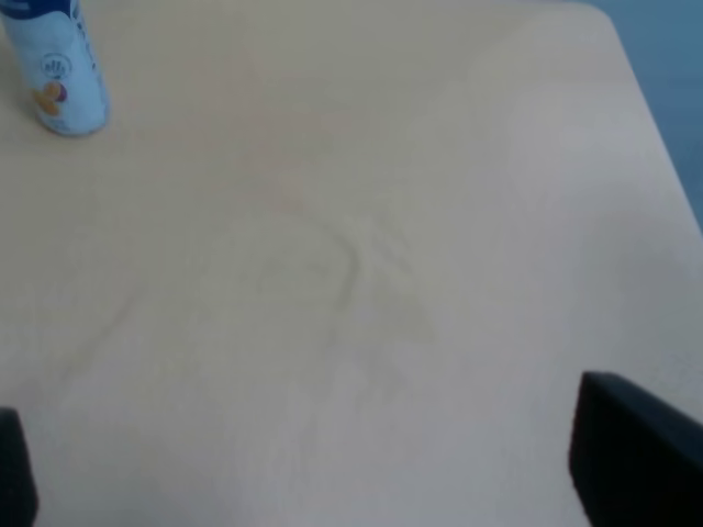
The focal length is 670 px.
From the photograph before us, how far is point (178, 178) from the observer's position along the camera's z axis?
1.588ft

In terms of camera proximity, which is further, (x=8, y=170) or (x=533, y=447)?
(x=8, y=170)

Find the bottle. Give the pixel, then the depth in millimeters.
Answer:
[55,66], 450 millimeters

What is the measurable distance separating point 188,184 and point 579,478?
0.407m

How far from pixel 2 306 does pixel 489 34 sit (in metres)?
0.447

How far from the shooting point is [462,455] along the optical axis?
0.380 metres

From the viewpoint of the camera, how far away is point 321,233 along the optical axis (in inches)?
18.27

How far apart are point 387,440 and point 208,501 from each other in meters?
0.102

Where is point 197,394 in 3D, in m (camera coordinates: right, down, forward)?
(-0.093, 0.068, 0.391)

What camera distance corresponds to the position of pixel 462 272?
0.452 m

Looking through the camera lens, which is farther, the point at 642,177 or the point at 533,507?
the point at 642,177

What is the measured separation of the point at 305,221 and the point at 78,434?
196 millimetres

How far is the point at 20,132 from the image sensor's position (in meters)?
0.499

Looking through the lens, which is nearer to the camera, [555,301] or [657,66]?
[555,301]

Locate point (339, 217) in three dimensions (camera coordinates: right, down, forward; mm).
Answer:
(-13, -42, 473)

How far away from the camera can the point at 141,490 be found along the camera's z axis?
35.8 cm

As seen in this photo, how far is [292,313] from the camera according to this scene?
0.426 meters

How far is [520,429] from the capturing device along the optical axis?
39.1 cm
